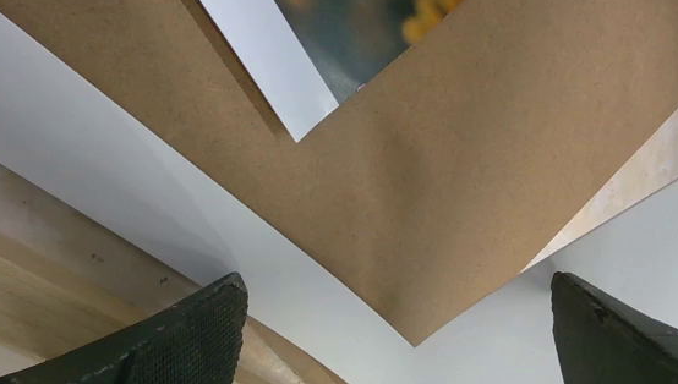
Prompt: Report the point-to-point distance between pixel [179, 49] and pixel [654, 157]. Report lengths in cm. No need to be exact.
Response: 23 centimeters

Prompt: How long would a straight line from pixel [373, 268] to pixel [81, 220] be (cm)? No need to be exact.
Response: 9 centimeters

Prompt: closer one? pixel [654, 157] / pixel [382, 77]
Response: pixel [382, 77]

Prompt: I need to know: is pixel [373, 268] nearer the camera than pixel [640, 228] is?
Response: no

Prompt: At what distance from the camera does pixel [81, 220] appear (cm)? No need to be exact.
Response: 13 centimeters

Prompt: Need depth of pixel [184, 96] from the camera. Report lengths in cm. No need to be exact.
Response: 14 centimeters

